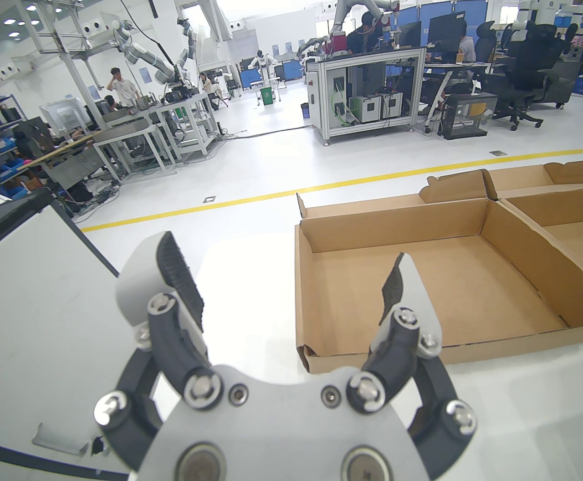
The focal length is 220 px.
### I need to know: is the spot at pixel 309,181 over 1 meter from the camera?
Yep.

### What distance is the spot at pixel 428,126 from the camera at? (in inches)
108.2 inches.

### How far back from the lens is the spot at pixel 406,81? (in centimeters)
273.0 centimeters.

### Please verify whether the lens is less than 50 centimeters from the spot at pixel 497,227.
Yep.

